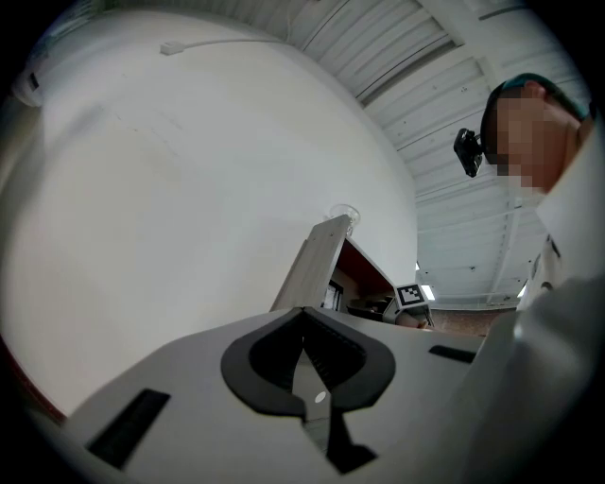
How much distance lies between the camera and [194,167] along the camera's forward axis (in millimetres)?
269

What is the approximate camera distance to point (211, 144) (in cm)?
29.5

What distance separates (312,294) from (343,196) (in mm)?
425

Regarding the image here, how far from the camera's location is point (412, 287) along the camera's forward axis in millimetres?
278

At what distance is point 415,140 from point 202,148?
1.924 m

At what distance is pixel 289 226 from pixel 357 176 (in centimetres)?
48.0

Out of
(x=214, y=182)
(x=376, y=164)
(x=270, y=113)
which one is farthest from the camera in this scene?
(x=376, y=164)

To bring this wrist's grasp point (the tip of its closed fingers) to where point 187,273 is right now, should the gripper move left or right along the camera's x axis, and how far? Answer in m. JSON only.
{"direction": "left", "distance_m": 0.239}

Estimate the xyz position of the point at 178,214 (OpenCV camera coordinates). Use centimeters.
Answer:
(-26.1, -5.5, 24.3)

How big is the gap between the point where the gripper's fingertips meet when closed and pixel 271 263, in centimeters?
24.7

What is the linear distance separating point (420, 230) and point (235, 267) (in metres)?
2.870

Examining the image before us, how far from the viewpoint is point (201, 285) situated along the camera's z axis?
0.824ft

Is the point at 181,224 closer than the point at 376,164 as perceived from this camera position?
Yes

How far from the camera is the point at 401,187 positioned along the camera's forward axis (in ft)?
3.422

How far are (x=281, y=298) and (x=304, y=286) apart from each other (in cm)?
8.1

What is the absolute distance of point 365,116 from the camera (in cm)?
97.6

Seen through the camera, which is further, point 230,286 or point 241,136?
point 241,136

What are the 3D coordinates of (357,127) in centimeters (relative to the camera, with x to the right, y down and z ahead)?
(38.6, -78.5, 79.7)

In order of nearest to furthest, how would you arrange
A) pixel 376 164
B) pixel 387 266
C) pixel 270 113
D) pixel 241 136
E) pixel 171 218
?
pixel 171 218 → pixel 241 136 → pixel 270 113 → pixel 387 266 → pixel 376 164

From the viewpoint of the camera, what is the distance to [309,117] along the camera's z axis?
526mm

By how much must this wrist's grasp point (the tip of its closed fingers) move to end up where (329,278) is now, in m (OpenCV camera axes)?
(0.043, 0.017, 0.145)

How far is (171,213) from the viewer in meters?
0.235

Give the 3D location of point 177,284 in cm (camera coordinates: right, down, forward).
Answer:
(-24.9, 8.8, 22.5)

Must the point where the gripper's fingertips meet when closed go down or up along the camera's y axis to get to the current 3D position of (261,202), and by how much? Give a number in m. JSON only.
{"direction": "up", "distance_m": 0.150}

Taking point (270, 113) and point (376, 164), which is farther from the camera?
point (376, 164)

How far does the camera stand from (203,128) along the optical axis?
284mm

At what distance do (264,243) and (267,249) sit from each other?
0.055 ft
